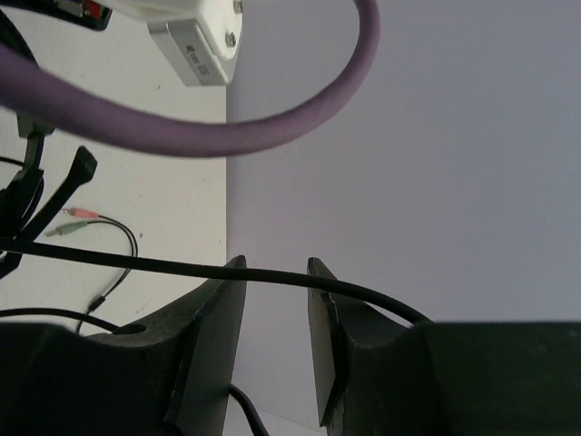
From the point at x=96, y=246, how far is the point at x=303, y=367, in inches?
I get 18.5 in.

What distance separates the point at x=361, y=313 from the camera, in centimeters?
About 8.6 cm from the camera.

